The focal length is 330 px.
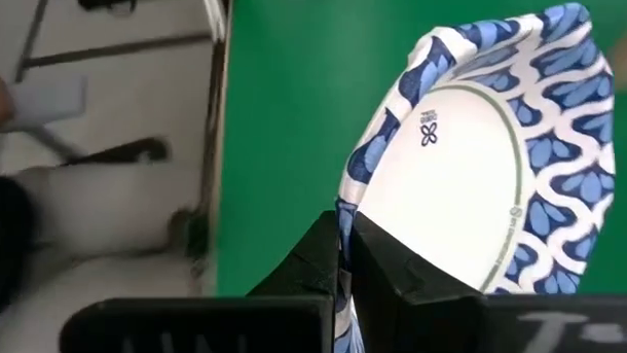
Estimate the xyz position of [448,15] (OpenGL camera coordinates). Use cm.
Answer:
(16.7, 19.8, -40.5)

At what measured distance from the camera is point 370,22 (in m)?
0.431

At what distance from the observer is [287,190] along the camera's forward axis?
399 millimetres

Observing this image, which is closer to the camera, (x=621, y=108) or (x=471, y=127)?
(x=471, y=127)

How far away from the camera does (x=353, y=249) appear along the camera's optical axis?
88mm

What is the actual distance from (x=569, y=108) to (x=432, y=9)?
30.9cm

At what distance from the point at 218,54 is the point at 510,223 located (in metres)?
0.439

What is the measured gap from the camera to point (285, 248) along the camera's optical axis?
1.250ft

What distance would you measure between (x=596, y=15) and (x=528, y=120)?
32.0cm

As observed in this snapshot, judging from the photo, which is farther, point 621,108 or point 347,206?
point 621,108

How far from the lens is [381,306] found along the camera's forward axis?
0.217ft

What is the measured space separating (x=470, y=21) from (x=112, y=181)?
670 mm

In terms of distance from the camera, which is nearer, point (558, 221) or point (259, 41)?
point (558, 221)

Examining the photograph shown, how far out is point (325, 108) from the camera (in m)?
0.415

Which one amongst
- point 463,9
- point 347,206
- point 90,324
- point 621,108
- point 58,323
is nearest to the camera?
point 90,324

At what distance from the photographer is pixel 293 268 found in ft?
0.223

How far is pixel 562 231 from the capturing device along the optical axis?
16.5cm

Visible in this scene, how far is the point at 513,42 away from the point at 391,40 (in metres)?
0.313

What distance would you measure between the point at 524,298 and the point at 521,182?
0.523 feet

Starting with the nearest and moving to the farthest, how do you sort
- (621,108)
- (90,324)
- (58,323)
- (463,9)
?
1. (90,324)
2. (621,108)
3. (463,9)
4. (58,323)

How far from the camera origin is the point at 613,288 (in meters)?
0.293

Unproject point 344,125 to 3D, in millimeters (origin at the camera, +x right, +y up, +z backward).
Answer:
(38, 62, -402)

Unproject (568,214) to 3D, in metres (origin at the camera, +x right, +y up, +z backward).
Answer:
(0.130, -0.019, -0.165)
